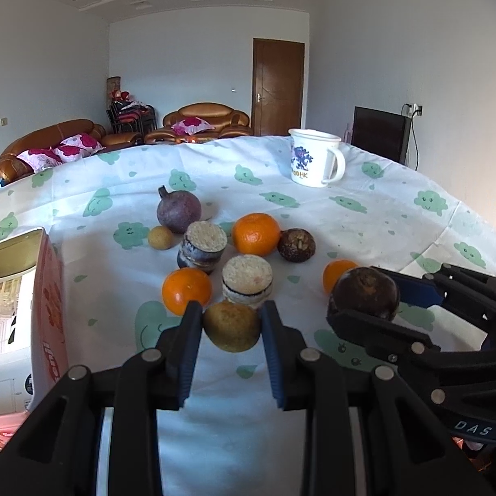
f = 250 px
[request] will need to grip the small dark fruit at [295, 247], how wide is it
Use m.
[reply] The small dark fruit at [295, 247]: about 0.038 m.
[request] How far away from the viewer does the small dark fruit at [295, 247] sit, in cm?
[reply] Depth: 23.3 cm.
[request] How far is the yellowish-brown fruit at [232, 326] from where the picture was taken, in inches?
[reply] 4.3 in from the camera.
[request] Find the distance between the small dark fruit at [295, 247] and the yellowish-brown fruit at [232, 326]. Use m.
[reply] ~0.143 m
